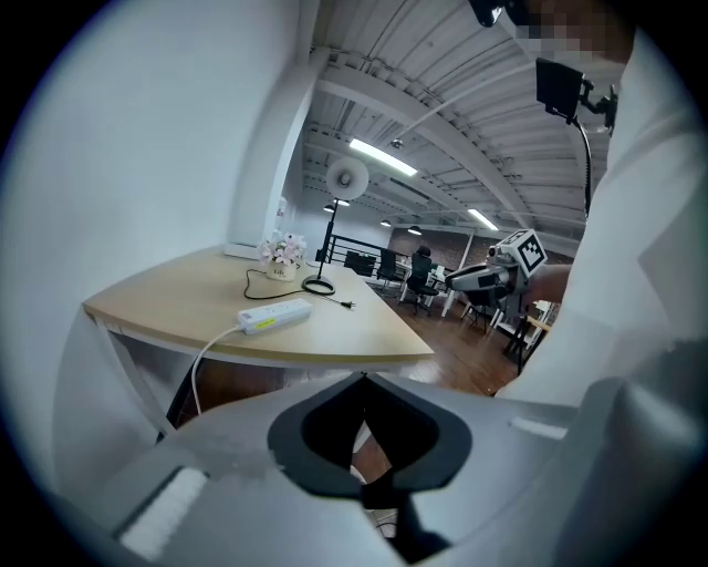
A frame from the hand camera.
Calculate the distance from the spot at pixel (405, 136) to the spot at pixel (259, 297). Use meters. 3.33 m.
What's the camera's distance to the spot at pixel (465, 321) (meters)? 3.07 m.
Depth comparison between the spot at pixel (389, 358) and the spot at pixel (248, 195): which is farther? The spot at pixel (248, 195).
